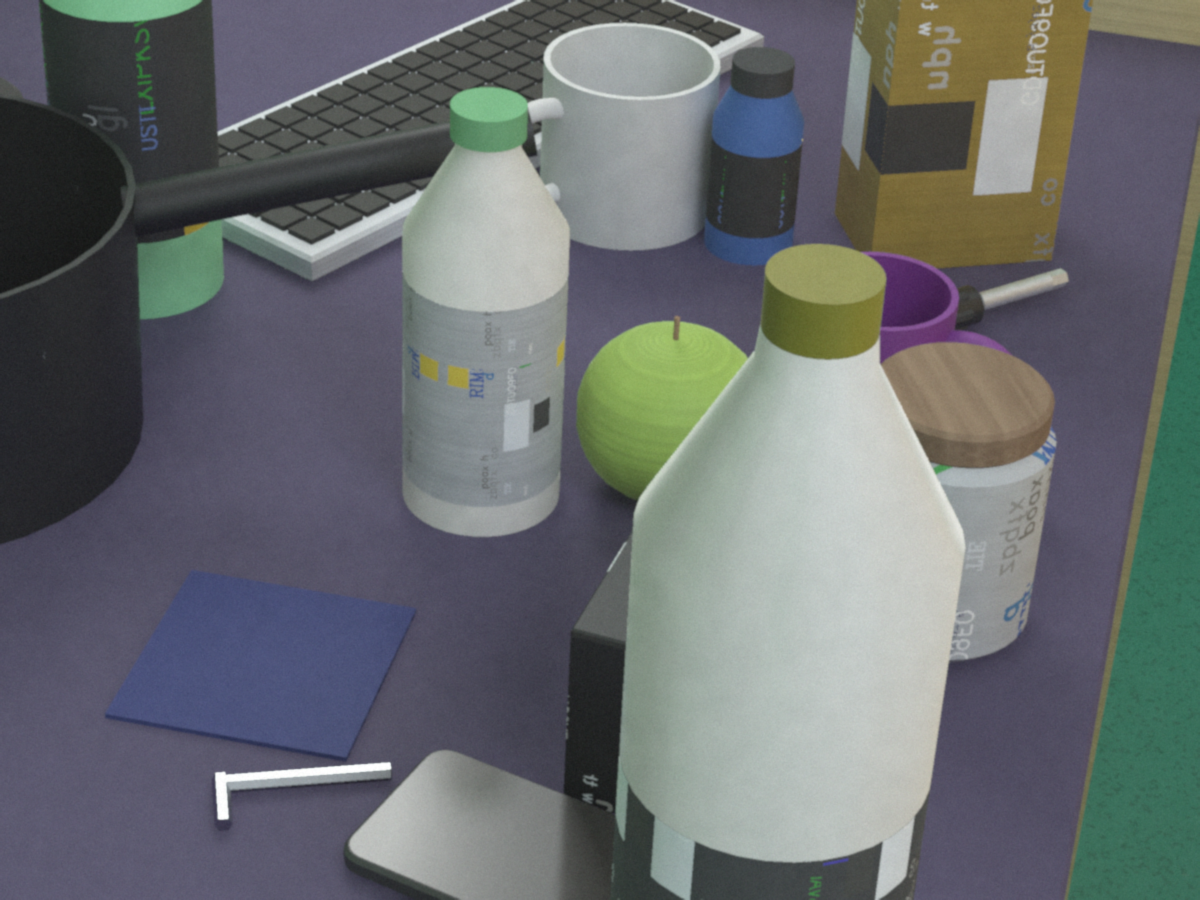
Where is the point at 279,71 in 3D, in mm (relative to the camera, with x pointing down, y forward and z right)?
(-208, 1437, -176)

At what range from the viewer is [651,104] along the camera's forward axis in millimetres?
1244

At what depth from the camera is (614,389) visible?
3.502 feet

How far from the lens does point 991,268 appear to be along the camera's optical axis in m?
1.288

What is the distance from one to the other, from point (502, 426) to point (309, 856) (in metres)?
0.213

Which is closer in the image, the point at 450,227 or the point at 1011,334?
the point at 450,227

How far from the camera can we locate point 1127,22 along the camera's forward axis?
1521 mm

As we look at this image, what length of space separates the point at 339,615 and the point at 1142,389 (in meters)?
0.402

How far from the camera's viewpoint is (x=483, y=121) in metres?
0.996

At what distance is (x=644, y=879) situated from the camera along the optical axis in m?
0.727

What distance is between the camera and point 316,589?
1.046 m

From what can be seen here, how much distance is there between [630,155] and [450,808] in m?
0.431

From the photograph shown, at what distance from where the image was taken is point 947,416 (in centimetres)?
97.3

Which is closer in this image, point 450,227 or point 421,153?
point 450,227

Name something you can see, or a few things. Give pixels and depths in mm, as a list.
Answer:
- mug (626, 143): 1255 mm
- phone (482, 837): 917 mm

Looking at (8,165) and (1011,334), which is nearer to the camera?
(8,165)

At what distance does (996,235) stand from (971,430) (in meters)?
0.334

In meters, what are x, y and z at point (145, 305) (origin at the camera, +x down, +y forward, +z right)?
(-0.067, 1.210, -0.211)
